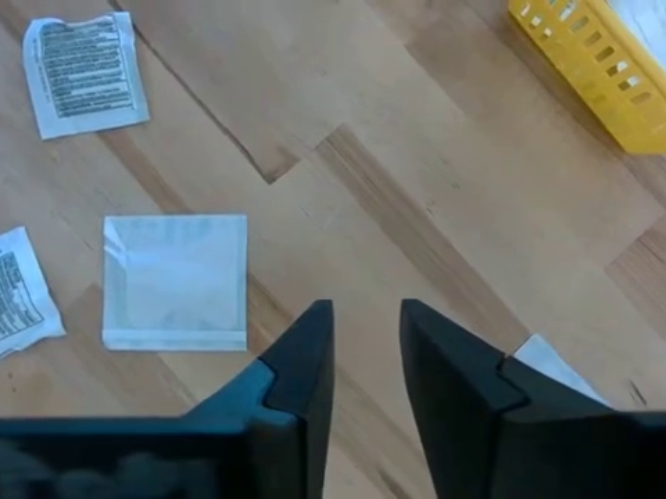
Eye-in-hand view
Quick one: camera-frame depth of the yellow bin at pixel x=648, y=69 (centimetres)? Somewhere near 14.9 centimetres.
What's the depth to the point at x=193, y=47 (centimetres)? The point at x=193, y=47 sits about 20.3 centimetres away.
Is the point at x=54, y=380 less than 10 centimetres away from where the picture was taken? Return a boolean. false
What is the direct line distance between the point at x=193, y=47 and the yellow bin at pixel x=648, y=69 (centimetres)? Approximately 18.0 centimetres.
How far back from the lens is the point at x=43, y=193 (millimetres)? That's 201 millimetres.
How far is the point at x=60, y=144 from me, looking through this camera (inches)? About 7.9 inches from the camera.
